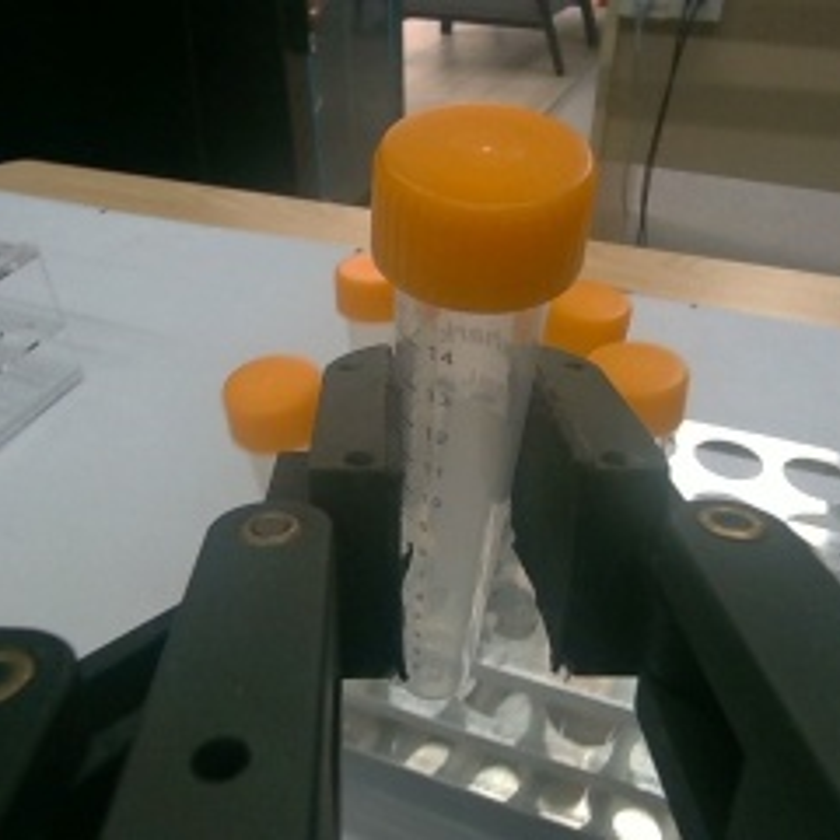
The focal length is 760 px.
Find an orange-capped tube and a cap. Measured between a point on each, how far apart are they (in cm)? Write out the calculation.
Orange-capped tube: pixel (481, 166), depth ≈ 6.7 cm
Cap: pixel (645, 372), depth ≈ 15.1 cm
Difference in the image plane ≈ 4.3 cm
Depth difference = 15.1 - 6.7 = 8.4 cm
Straight-line distance = √(difference in the image plane² + depth difference²) = √(4.3² + 8.4²) = 9.4 cm
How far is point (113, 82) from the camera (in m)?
1.297
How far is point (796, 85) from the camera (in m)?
1.309
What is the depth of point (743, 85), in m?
1.343
